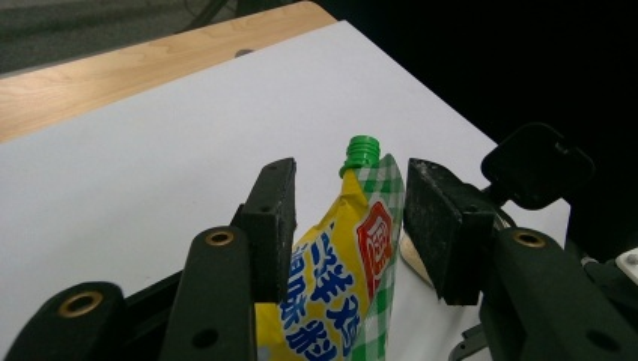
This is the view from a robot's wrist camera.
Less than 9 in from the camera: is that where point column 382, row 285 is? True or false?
true

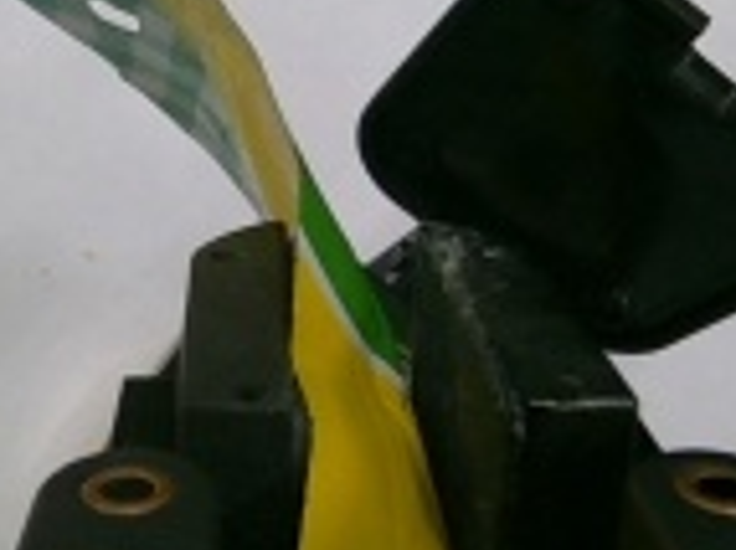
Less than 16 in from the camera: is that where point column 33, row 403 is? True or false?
true

